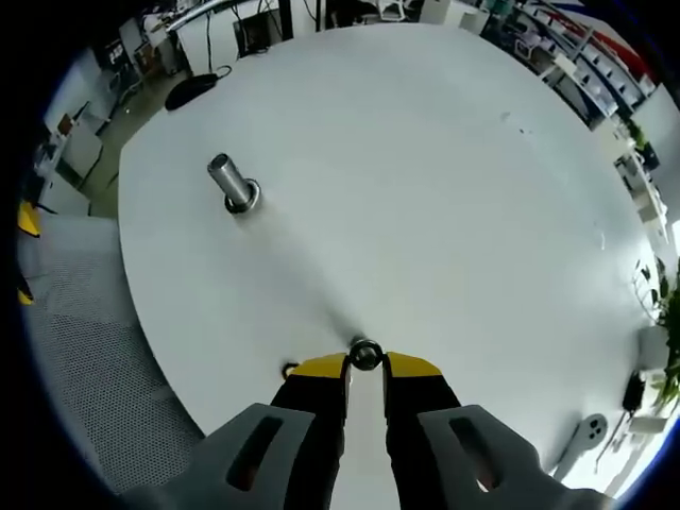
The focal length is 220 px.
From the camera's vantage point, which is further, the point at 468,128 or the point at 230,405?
the point at 468,128

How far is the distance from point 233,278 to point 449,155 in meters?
0.253

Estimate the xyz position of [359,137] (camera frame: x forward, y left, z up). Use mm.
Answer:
(218, -2, 125)

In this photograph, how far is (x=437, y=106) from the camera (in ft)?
0.814

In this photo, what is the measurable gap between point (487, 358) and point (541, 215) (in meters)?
0.193

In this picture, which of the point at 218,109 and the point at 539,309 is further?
the point at 218,109

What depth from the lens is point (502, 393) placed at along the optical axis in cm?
15.4

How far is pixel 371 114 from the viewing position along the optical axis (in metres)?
0.231

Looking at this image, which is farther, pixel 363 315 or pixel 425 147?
pixel 425 147

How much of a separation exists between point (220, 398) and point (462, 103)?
18.48 inches

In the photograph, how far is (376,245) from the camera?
18.5 cm

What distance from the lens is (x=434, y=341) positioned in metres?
0.167

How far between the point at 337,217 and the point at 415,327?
0.112 metres

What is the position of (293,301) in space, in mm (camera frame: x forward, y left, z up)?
(168, 50, -36)

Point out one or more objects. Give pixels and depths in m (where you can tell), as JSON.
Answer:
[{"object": "white table", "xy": [425, 159], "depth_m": 0.216}, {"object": "mesh office chair", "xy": [96, 361]}, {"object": "short metal threaded stud", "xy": [232, 183], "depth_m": 0.144}, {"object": "small metal washer", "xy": [363, 354], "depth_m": 0.120}]

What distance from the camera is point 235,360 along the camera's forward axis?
0.150 metres

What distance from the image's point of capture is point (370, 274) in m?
0.178

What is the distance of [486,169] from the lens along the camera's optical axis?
222mm
